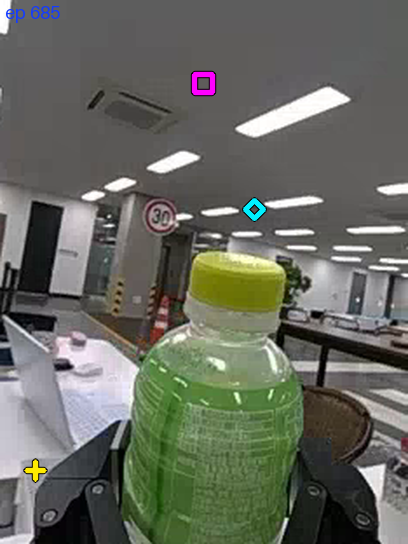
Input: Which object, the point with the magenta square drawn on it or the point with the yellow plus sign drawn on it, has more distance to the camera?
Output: the point with the magenta square drawn on it
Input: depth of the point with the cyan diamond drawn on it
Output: 7.78m
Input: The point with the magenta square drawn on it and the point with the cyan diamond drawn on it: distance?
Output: 4.62m
